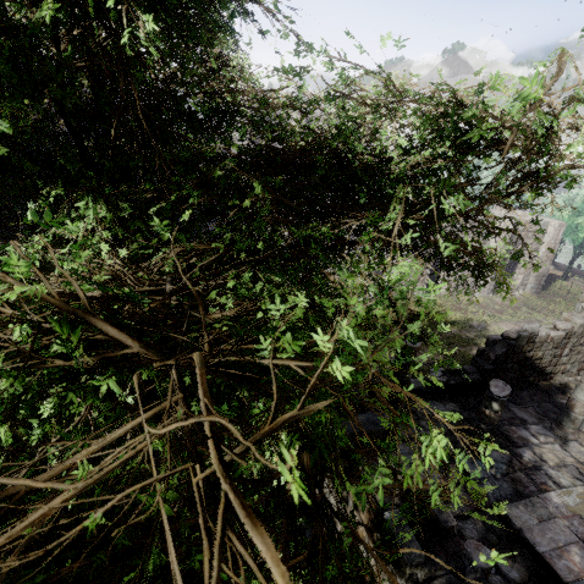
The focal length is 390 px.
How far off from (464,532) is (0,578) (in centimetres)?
1089

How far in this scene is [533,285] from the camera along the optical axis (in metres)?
29.7

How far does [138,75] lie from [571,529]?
12.3 meters

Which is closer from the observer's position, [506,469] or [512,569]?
[512,569]

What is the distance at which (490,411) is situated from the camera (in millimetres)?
11101

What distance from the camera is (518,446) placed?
11965mm

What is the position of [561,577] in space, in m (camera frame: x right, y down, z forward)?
(5.64, 5.95, 8.12)

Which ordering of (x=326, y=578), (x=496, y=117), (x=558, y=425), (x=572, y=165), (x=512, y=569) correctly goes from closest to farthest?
(x=326, y=578)
(x=496, y=117)
(x=572, y=165)
(x=512, y=569)
(x=558, y=425)

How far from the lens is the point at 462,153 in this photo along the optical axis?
351 centimetres

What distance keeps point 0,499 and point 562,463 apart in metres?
14.5

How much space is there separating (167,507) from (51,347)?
1019mm

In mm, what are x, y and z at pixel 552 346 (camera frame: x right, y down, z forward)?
(9967, 2062, 14636)

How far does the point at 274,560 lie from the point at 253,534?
0.19ft

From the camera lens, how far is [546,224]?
91.8 ft

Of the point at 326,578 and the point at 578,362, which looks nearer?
the point at 326,578

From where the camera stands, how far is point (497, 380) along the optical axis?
11.2 metres

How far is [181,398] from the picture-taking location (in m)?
1.33

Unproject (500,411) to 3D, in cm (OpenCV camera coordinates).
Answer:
(597, 339, 1106)

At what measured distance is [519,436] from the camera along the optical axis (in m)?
12.4

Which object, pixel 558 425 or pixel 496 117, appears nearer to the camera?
pixel 496 117

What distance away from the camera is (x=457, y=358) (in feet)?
65.4

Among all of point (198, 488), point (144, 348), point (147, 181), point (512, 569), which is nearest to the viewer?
point (198, 488)

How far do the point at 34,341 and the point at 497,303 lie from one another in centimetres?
3071
